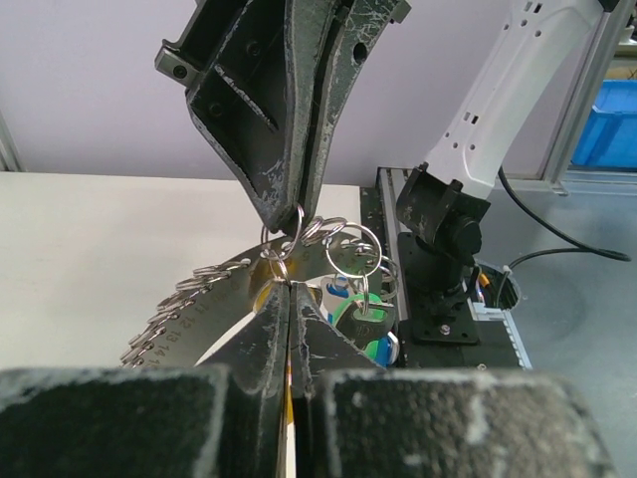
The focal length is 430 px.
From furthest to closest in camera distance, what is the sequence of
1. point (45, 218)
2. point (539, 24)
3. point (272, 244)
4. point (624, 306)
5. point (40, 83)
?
point (40, 83) → point (45, 218) → point (624, 306) → point (539, 24) → point (272, 244)

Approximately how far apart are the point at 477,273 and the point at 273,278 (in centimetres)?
40.6

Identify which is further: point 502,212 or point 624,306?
point 502,212

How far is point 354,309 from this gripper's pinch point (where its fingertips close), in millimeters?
34

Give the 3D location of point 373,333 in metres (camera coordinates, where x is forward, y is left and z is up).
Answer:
(0.186, -0.023, -0.041)

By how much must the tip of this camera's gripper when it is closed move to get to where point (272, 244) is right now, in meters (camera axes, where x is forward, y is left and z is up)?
(0.004, 0.007, 0.016)

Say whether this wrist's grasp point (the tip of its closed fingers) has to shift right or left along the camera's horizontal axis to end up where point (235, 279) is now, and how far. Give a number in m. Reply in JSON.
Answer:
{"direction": "left", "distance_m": 0.020}

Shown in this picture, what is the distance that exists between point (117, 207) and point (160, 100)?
0.685 ft

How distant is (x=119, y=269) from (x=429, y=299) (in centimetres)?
39.9

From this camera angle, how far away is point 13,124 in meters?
0.780

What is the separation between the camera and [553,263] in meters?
0.592

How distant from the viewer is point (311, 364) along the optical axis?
0.079 metres

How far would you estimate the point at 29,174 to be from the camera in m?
0.764

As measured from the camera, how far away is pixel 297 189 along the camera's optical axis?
0.149m

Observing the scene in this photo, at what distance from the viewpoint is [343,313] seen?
170mm

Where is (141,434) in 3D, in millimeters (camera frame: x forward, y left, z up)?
(30, 13, -14)

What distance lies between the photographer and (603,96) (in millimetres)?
860

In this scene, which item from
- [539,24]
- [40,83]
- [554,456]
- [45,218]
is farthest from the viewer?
[40,83]

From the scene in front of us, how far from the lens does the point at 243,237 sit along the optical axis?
62.4 cm

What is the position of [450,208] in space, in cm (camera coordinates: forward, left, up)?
(43.4, -13.0, 3.0)

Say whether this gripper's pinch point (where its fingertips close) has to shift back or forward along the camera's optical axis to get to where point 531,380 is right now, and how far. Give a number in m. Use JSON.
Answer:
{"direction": "back", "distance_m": 0.115}

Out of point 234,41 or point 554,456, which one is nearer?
point 554,456

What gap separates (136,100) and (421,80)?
0.490 meters

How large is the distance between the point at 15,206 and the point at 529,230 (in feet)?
2.664

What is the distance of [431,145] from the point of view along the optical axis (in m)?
0.775

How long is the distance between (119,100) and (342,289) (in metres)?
0.732

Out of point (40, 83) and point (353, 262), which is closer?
point (353, 262)
